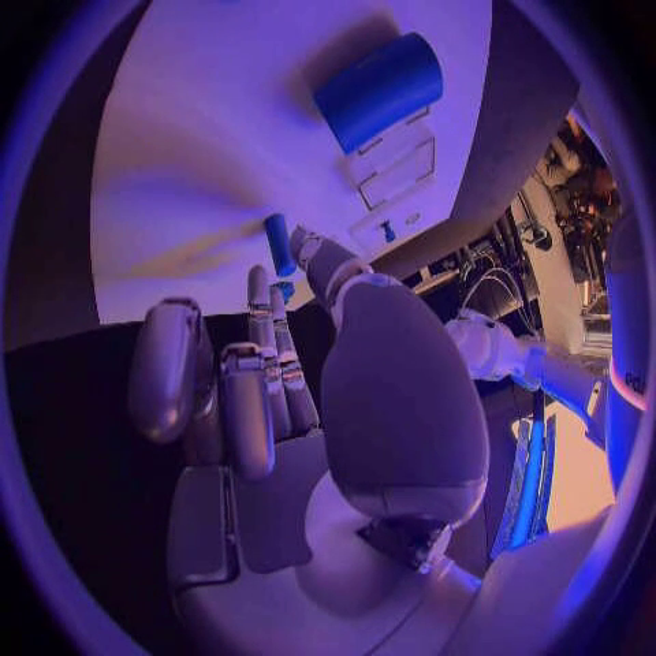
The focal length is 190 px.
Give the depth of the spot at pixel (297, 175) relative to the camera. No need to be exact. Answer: Approx. 4 inches
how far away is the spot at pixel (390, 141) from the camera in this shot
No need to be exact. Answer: Approx. 4 inches
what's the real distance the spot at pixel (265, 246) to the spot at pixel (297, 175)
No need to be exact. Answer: Approx. 3 inches
